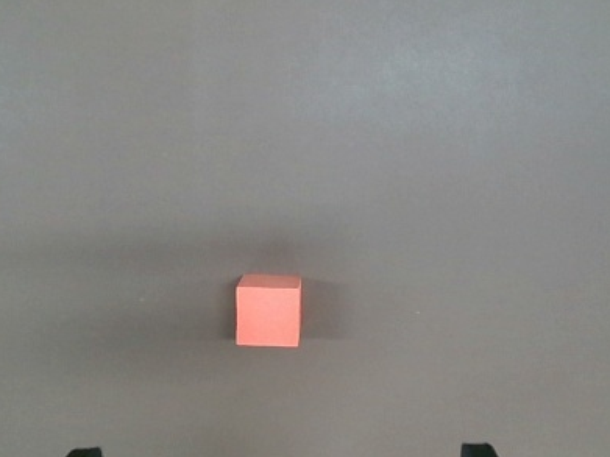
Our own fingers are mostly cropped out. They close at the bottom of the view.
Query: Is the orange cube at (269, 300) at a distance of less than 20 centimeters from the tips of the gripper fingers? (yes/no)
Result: no
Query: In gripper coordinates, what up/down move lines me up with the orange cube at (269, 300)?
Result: down 5.2 centimeters
